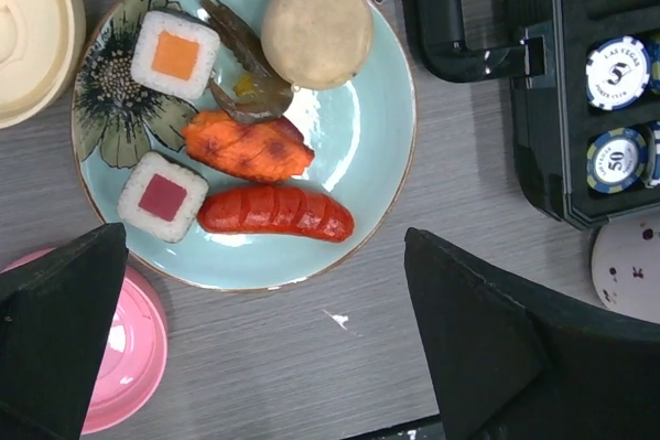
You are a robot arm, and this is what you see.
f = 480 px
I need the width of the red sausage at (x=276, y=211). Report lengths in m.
Around 0.028 metres
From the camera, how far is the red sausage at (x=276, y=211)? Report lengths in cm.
Around 27.3 centimetres
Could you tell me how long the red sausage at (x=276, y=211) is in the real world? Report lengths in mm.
Around 91 millimetres
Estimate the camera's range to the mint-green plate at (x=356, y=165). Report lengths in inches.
Around 11.6 inches
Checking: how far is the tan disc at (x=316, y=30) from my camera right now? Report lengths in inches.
Around 9.5 inches
